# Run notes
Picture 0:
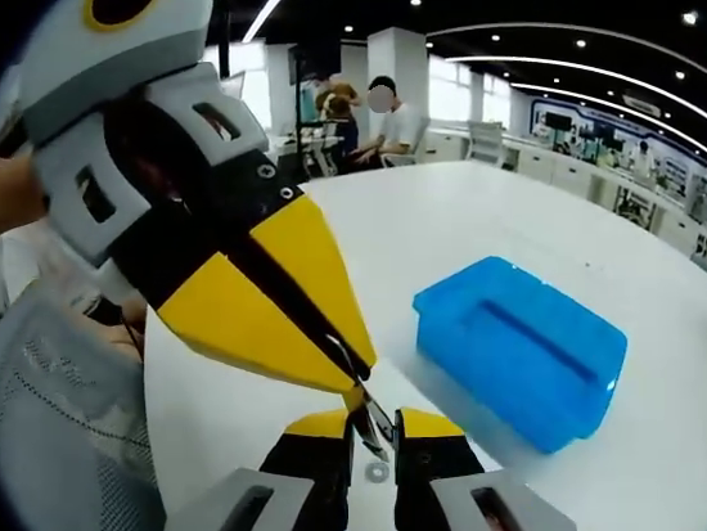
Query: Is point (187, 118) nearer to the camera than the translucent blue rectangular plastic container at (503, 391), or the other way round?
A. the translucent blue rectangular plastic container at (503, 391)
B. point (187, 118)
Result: B
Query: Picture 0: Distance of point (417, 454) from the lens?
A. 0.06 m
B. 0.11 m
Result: A
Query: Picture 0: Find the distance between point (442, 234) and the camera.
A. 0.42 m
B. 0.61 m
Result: A
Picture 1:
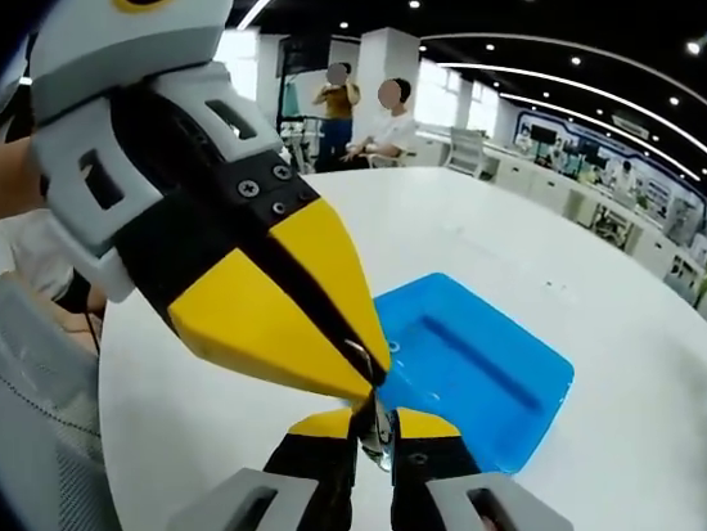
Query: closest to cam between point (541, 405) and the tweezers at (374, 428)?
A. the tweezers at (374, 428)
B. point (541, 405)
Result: A
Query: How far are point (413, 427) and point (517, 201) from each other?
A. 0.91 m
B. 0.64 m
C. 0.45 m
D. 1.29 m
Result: A
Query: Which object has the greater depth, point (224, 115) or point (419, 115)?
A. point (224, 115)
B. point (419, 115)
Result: B
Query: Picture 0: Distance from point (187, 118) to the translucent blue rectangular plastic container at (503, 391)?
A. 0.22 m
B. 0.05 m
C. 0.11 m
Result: A
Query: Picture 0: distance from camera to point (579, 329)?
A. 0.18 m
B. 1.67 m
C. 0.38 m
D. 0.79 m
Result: A
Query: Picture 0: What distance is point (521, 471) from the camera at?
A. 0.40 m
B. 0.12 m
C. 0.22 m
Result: B
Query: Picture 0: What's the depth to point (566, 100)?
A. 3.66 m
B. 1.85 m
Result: A
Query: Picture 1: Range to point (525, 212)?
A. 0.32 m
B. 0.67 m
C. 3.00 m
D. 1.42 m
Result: B
